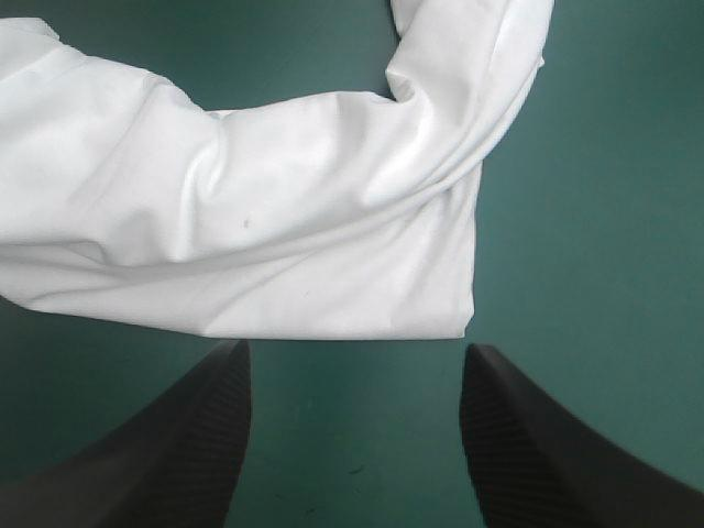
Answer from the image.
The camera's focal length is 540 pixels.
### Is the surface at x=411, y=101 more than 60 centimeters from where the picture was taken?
No.

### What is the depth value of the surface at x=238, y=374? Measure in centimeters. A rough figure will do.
11 centimeters.

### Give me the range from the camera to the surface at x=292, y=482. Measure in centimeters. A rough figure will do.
30 centimeters.

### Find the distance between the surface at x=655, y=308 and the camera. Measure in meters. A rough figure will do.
0.32 meters.

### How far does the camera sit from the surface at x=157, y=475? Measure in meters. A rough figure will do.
0.07 meters.

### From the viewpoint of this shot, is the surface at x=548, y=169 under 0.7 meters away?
Yes.

